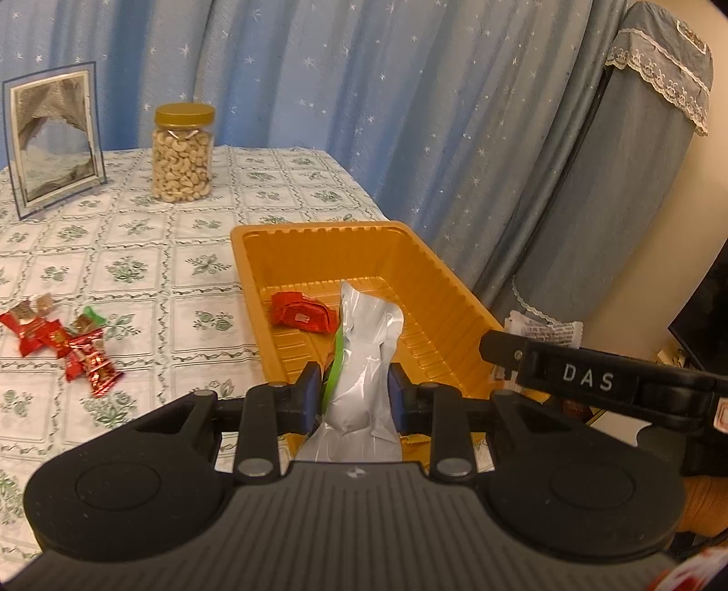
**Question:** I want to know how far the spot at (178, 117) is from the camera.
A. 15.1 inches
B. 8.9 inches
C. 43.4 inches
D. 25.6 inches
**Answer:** A

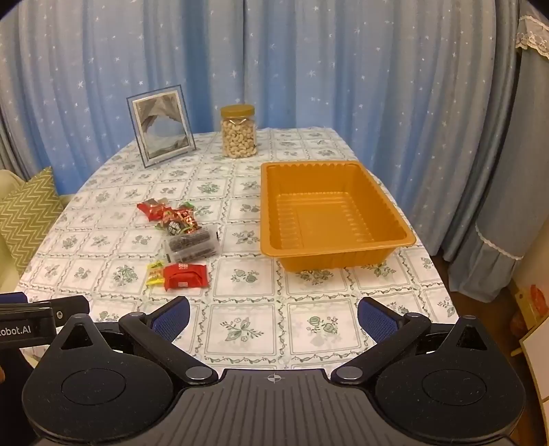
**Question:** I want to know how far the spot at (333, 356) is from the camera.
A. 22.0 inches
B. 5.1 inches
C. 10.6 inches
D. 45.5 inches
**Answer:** C

